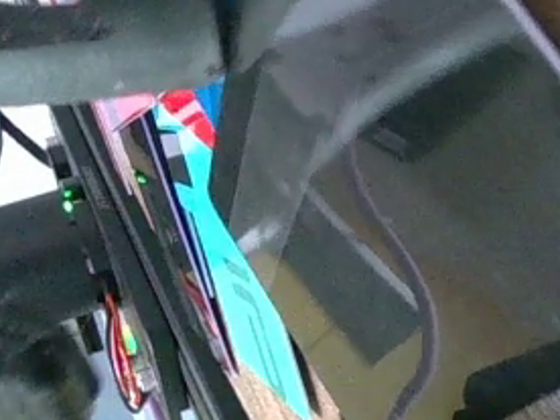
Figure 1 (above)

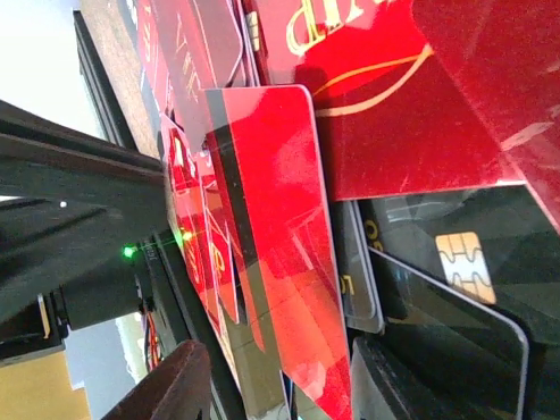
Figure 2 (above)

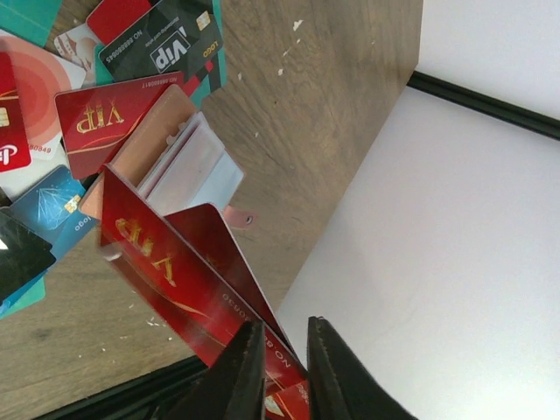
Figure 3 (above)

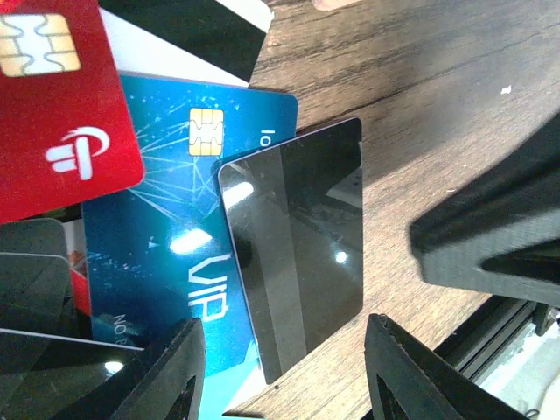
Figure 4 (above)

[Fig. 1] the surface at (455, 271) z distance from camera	7.2 cm.
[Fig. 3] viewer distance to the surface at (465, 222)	76.1 cm.
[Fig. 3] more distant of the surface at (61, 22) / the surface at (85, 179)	The surface at (85, 179).
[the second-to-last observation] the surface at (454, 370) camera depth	71.5 cm.
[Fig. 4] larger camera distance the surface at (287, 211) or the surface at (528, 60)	The surface at (528, 60).
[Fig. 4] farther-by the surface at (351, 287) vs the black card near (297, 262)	2.7 cm.
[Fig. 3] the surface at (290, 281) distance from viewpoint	76.4 cm.
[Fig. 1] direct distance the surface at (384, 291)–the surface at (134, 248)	27.5 cm.
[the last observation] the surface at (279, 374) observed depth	12.9 cm.
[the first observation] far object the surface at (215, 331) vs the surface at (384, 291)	The surface at (215, 331).
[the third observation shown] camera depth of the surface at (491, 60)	66.6 cm.
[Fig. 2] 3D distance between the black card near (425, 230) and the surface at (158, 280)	26.3 cm.
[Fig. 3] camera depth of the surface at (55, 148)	18.8 cm.
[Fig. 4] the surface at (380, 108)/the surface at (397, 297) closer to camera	The surface at (380, 108).
